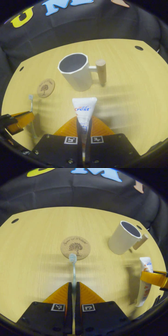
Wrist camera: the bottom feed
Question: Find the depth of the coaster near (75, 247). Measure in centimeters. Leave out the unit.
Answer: 22.6

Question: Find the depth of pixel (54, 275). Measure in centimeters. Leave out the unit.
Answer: 17.1

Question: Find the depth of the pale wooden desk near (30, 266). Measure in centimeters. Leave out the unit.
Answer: 16.9

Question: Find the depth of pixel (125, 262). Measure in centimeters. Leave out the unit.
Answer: 23.0

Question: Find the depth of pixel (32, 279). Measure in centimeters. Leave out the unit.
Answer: 15.0

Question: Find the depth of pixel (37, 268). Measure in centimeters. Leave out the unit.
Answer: 17.1

